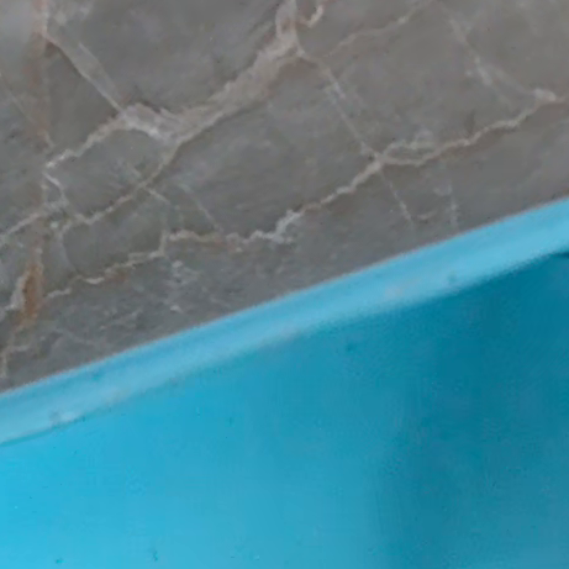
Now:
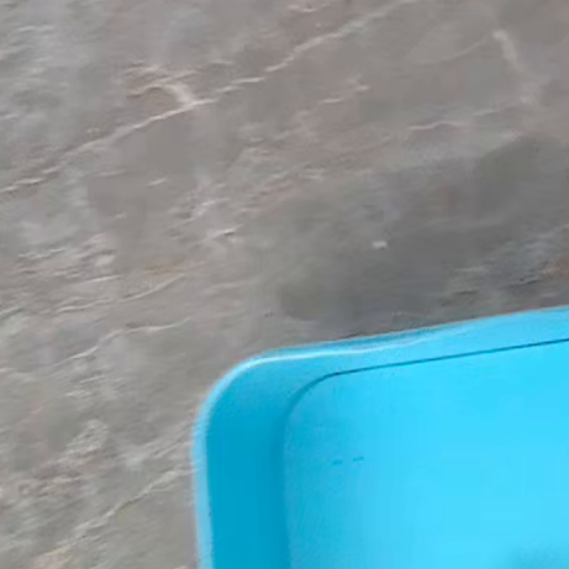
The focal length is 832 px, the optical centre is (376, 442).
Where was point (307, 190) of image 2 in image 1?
out of view
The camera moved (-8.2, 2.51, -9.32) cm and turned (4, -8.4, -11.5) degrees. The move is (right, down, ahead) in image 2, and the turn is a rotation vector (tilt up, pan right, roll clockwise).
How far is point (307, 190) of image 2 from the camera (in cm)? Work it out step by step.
Match in image 1: out of view, so can't triangulate
Depth ≈ 25.0 cm
